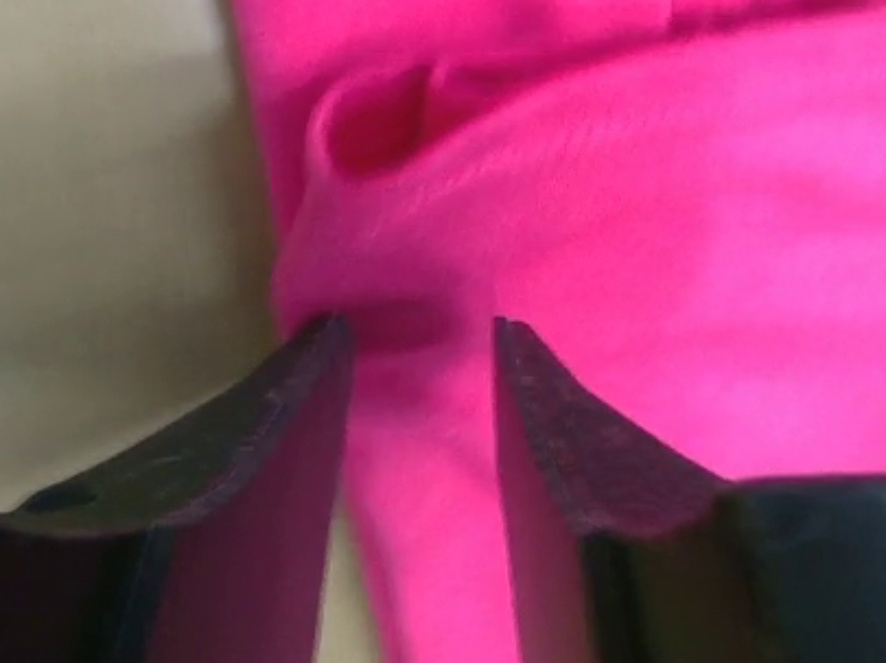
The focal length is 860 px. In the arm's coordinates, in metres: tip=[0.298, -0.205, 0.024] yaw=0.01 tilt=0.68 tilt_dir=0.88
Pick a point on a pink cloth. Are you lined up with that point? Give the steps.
Pink cloth: pixel (688, 36)
Going straight down, the gripper lands at: (398, 312)
Offset right in the picture ≈ 0.061 m
Offset up in the picture ≈ 0.045 m
Picture right, in the arm's axes = (cos(yaw), sin(yaw)) = (cos(0.01), sin(0.01)) = (1.000, 0.010)
Picture up, in the arm's axes = (-sin(yaw), cos(yaw)) = (-0.010, 1.000)
Move = offset right * picture right + offset up * picture up = 0.061 * (1.000, 0.010) + 0.045 * (-0.010, 1.000) = (0.061, 0.046) m
Target = tip + move = (0.298, -0.205) + (0.061, 0.046) = (0.359, -0.159) m
Distance to move = sqrt(0.061^2 + 0.046^2) = 0.076 m
Lined up (within 0.02 m)? 0.076 >= 0.02, so no
